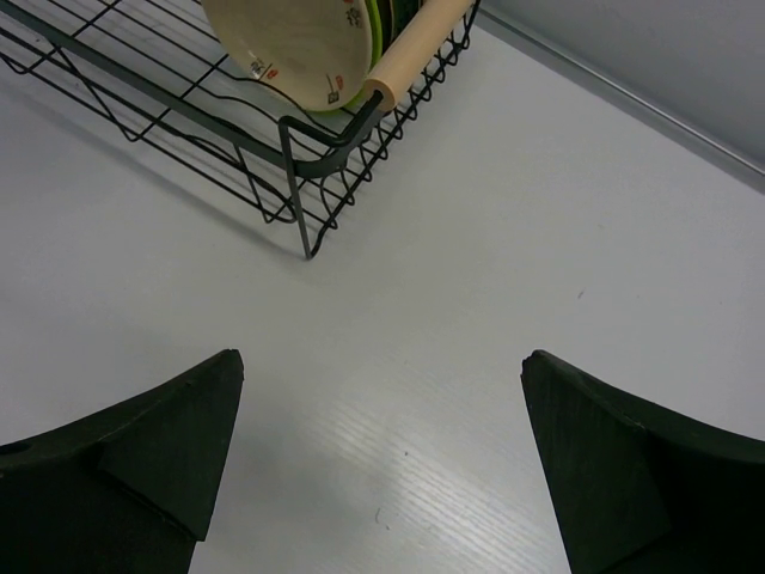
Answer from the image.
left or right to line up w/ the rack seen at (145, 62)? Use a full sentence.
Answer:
The side of the gripper that the rack is on is the left.
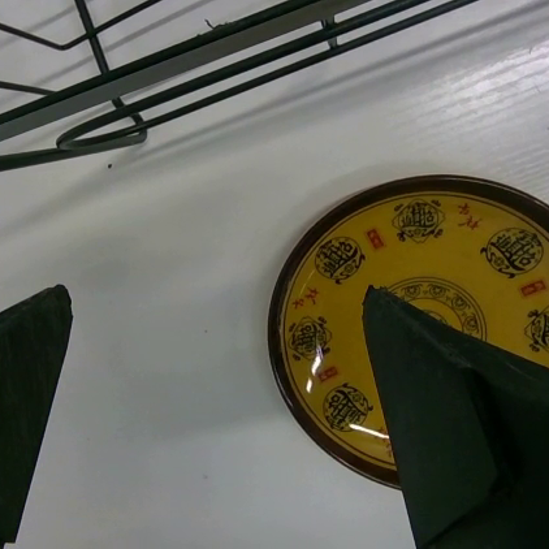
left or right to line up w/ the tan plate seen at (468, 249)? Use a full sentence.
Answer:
The side of the gripper that the tan plate is on is the right.
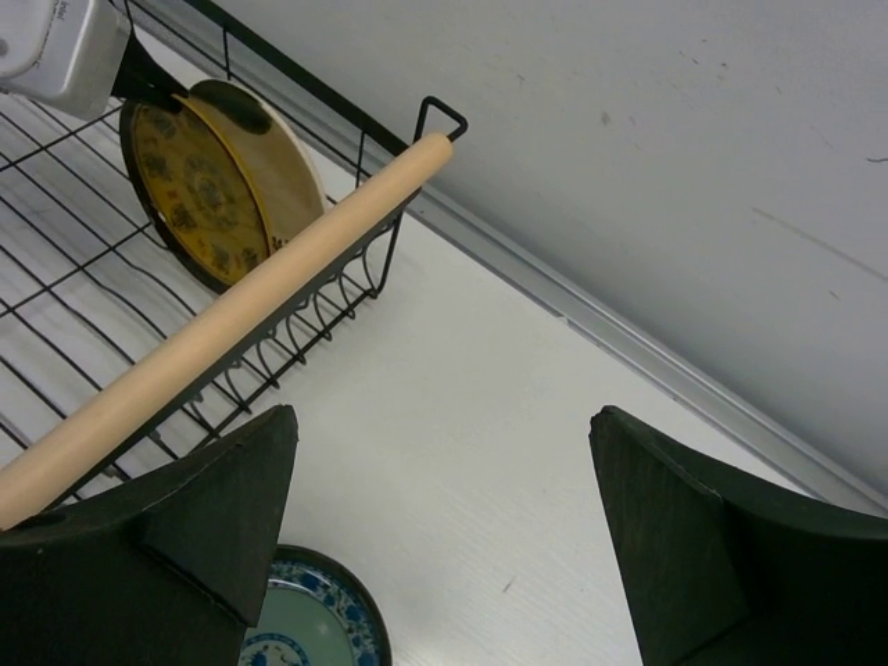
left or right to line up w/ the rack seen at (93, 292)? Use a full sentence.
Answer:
The side of the gripper that the rack is on is the left.
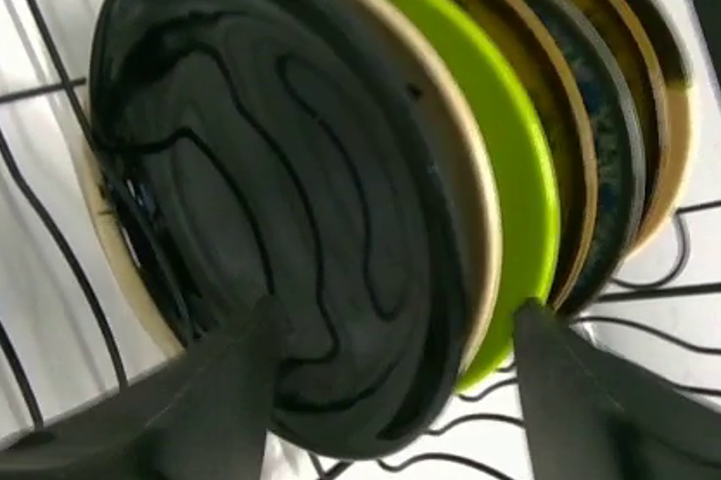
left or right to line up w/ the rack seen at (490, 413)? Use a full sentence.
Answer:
The side of the gripper that the rack is on is the right.
